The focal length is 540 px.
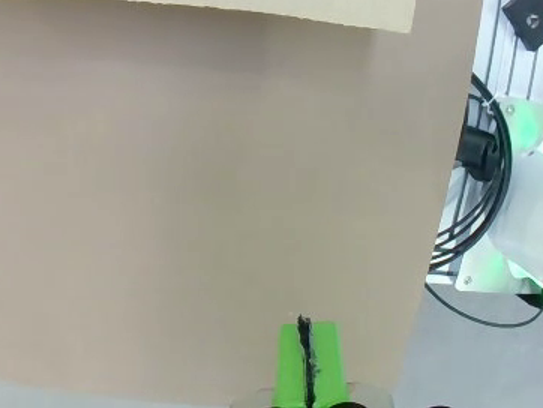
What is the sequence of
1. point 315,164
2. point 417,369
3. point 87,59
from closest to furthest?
point 87,59 < point 315,164 < point 417,369

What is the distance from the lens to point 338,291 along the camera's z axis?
46.5cm

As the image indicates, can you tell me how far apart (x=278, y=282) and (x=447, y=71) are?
0.734 feet

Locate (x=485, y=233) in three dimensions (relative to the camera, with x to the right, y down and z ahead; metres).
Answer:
(0.252, 0.035, 0.607)

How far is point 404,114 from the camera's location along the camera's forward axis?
1.375 feet

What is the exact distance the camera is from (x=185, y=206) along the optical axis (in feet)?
1.395

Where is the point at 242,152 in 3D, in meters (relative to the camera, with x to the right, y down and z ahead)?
(-0.022, -0.040, 0.416)

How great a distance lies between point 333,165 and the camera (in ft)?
1.401

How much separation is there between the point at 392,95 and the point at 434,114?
4.0cm

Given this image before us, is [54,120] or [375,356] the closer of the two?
[54,120]

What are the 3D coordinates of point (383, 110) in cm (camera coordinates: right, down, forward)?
(8.8, -7.3, 41.6)

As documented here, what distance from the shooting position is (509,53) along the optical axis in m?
0.554

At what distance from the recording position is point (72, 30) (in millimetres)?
371

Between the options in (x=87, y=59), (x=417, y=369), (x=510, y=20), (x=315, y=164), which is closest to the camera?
(x=87, y=59)

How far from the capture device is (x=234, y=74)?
396 mm

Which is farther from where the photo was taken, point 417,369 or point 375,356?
point 417,369

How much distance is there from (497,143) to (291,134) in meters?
0.267

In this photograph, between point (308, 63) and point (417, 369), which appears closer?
point (308, 63)

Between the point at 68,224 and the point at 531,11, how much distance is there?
20.42 inches

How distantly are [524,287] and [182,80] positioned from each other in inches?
19.28

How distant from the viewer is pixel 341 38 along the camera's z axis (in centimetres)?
39.4

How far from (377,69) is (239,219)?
16.1 cm

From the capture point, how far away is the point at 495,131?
0.565 m
